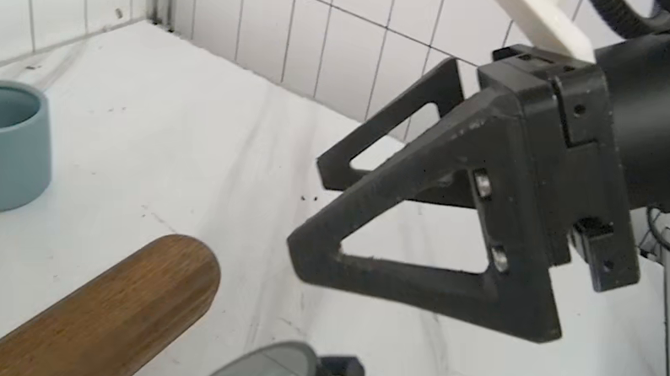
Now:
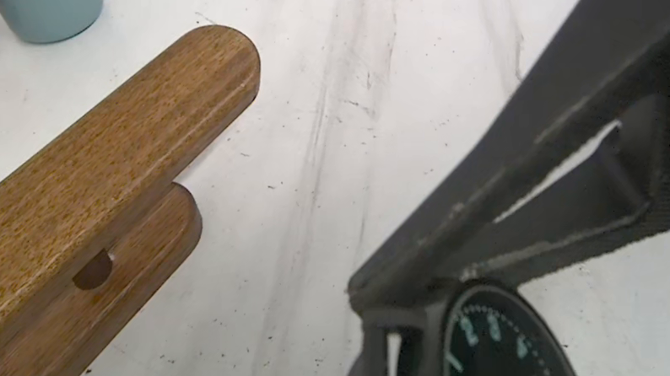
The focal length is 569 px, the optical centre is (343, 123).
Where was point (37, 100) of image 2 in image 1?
out of view
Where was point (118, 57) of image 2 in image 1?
[59, 239]
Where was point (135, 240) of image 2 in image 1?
out of view
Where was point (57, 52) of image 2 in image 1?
out of view
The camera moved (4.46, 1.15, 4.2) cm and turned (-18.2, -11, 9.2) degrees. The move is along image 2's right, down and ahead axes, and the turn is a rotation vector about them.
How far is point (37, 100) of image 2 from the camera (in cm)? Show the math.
Same point in image 1: out of view, so can't triangulate
Depth by eye ≈ 39.3 cm
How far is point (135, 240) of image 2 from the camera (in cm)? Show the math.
Same point in image 1: out of view, so can't triangulate
Depth by eye ≈ 30.4 cm
